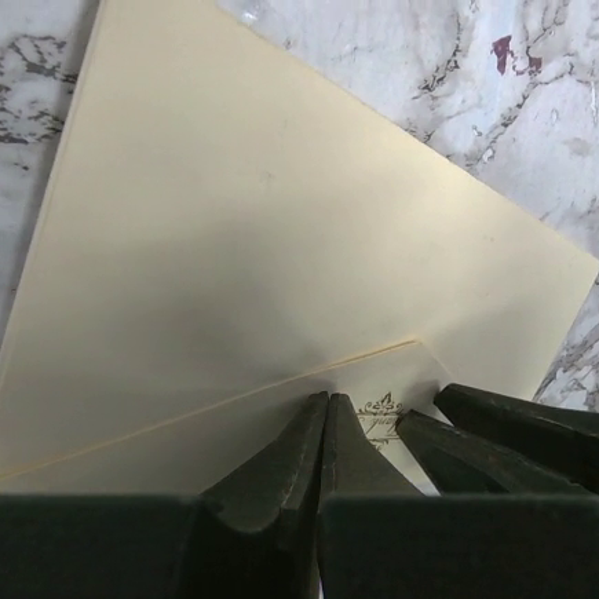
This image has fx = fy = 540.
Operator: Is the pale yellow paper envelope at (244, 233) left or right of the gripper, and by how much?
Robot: 1.6cm to the left.
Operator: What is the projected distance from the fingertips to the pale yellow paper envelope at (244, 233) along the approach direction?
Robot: Around 0.8cm.
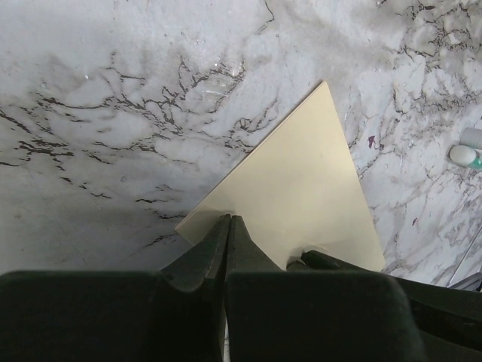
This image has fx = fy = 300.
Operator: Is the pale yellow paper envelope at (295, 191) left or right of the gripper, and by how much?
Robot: 3.8cm to the right.
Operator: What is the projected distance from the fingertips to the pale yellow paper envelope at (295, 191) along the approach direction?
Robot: Around 2.9cm.
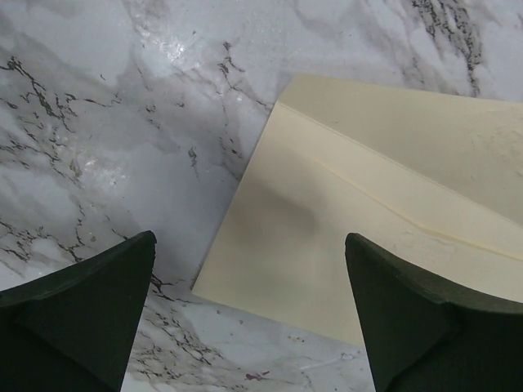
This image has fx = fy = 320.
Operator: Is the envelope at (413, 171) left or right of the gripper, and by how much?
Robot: 9.1cm to the right.
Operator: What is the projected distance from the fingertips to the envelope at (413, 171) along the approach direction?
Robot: Around 4.7cm.
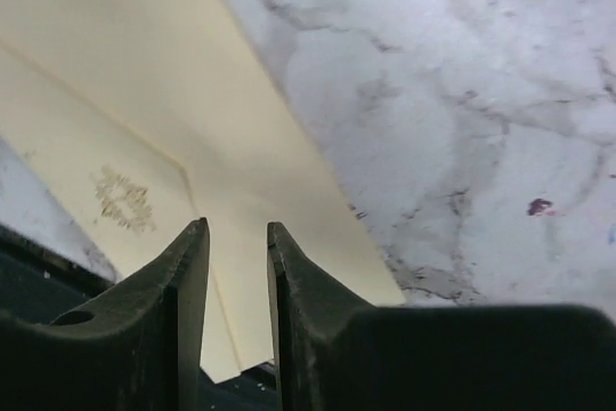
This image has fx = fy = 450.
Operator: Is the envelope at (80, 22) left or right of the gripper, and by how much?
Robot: 6.0cm to the left.
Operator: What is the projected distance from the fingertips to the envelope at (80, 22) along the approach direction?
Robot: Around 7.3cm.
